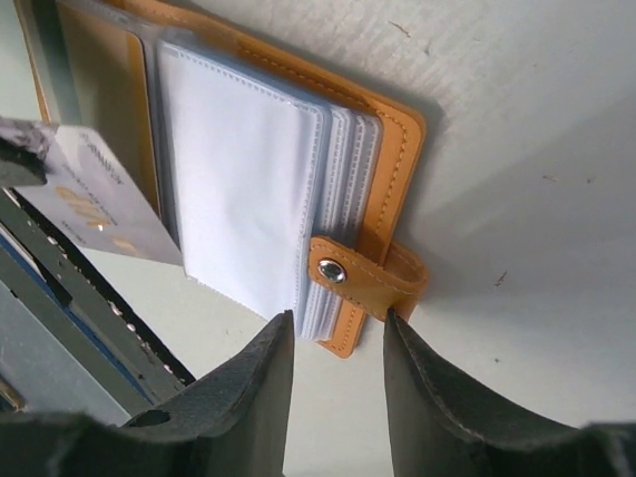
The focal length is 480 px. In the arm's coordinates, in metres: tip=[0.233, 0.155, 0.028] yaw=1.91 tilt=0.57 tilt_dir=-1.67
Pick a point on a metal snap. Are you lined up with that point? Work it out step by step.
Metal snap: pixel (330, 268)
Where the gripper would land: (349, 308)
Error right in the image ≈ -0.005 m
Error up in the image ≈ 0.016 m
Image right, in the arm's axes = (cos(yaw), sin(yaw)) = (cos(1.91), sin(1.91)) = (-0.333, 0.943)
Image up, in the arm's axes = (-sin(yaw), cos(yaw)) = (-0.943, -0.333)
Move = error right * image right + error up * image up = -0.005 * (-0.333, 0.943) + 0.016 * (-0.943, -0.333) = (-0.013, -0.010) m
New position = tip + move = (0.233, 0.155) + (-0.013, -0.010) = (0.220, 0.145) m
Distance to move = sqrt((-0.013)^2 + (-0.010)^2) = 0.016 m
Lined up (within 0.02 m)? 0.016 < 0.02, so yes
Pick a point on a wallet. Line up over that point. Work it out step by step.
Wallet: pixel (267, 151)
Where the gripper would land: (349, 308)
Error right in the image ≈ -0.024 m
Error up in the image ≈ 0.049 m
Image right, in the arm's axes = (cos(yaw), sin(yaw)) = (cos(1.91), sin(1.91)) = (-0.333, 0.943)
Image up, in the arm's axes = (-sin(yaw), cos(yaw)) = (-0.943, -0.333)
Move = error right * image right + error up * image up = -0.024 * (-0.333, 0.943) + 0.049 * (-0.943, -0.333) = (-0.038, -0.039) m
New position = tip + move = (0.233, 0.155) + (-0.038, -0.039) = (0.195, 0.116) m
Distance to move = sqrt((-0.038)^2 + (-0.039)^2) = 0.054 m
Lined up to begin with (within 0.02 m)? 0.054 >= 0.02, so no
